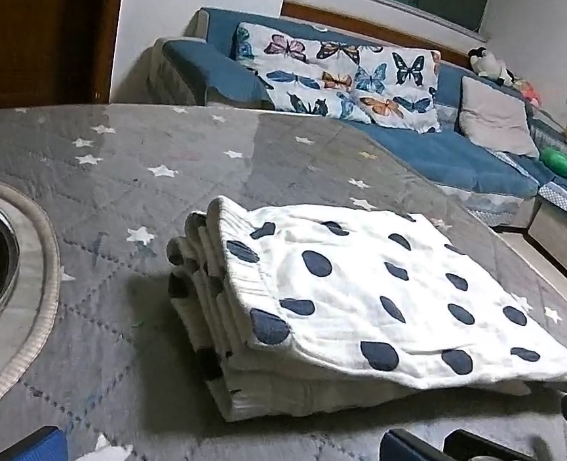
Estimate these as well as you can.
Out of the spot at pixel (x=121, y=166) and the spot at pixel (x=523, y=53), which one is the farther away? Answer: The spot at pixel (x=523, y=53)
What is the depth value of the spot at pixel (x=453, y=14), in centimetres? Round it. Answer: About 329 centimetres
depth check: the spot at pixel (x=333, y=458) vs the spot at pixel (x=98, y=290), which is farther Answer: The spot at pixel (x=98, y=290)
40 centimetres — is the spot at pixel (x=179, y=305) closer than that to the camera? Answer: Yes
Give me the depth of the spot at pixel (x=99, y=145). Use centimetres. Round it. Answer: About 46 centimetres
